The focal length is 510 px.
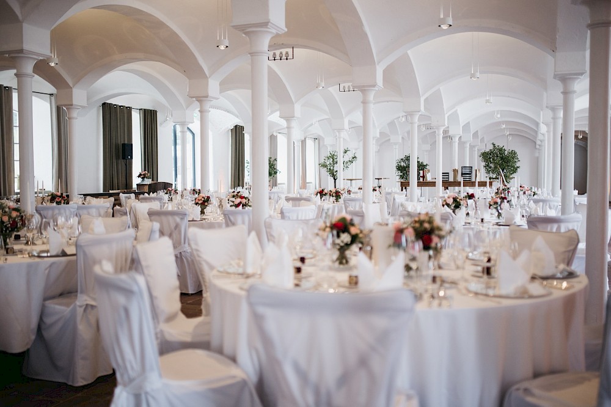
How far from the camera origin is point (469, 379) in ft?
7.89

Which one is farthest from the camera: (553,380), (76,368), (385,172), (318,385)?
(385,172)

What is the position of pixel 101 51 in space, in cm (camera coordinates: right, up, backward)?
(-478, 355, -1184)

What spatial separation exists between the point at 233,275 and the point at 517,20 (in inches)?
316

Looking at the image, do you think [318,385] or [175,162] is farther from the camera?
[175,162]

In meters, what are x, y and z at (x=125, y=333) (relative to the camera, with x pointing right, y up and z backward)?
(-0.83, -0.60, -2.34)

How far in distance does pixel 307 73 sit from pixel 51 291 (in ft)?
36.9

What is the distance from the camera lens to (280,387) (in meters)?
2.00

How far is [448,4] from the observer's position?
8.98 meters

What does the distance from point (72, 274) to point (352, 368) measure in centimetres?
323

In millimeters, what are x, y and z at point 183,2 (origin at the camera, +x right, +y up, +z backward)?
(-2300, 3788, -9555)

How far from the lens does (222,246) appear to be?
154 inches

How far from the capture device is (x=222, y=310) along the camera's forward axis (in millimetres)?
2818

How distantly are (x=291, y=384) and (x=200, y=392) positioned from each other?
653 millimetres

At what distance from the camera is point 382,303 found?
1783 millimetres

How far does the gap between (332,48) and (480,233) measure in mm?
8112

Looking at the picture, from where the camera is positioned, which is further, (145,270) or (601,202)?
(601,202)

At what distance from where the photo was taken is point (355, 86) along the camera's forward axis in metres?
10.2

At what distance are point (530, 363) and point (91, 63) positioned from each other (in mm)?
12139

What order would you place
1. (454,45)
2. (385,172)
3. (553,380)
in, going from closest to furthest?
(553,380) → (454,45) → (385,172)

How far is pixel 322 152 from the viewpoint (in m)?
31.7

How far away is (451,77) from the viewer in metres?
13.1
